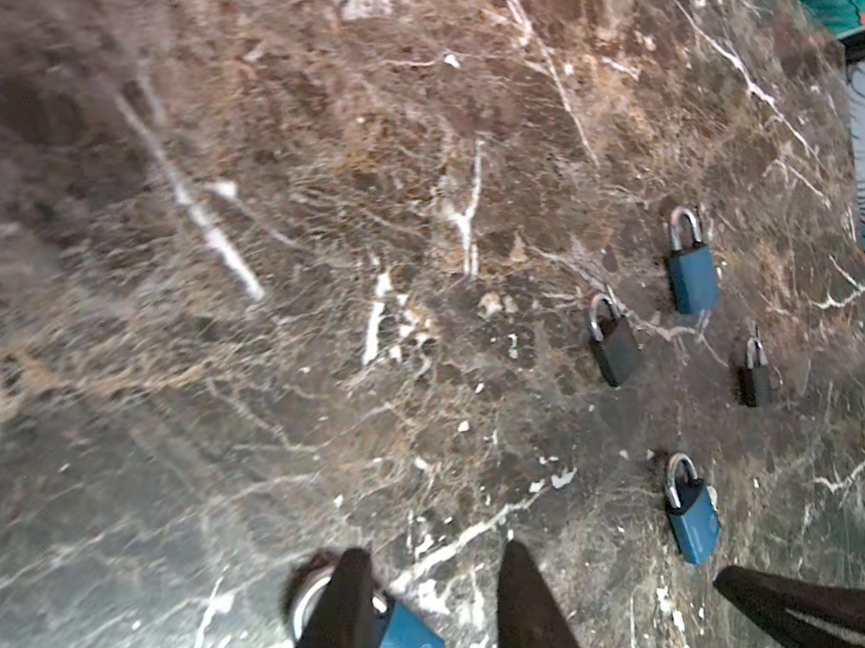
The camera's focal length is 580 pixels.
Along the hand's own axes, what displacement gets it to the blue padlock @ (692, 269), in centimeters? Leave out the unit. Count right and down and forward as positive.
[19.1, 10.7, 29.1]
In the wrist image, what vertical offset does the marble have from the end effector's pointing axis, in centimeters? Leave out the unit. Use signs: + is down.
-3.7
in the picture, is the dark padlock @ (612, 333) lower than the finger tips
Nope
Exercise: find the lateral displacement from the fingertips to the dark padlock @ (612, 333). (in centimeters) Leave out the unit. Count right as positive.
11.5
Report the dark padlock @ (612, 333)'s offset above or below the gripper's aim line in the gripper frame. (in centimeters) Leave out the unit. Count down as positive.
11.1
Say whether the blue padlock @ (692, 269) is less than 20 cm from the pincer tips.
Nope
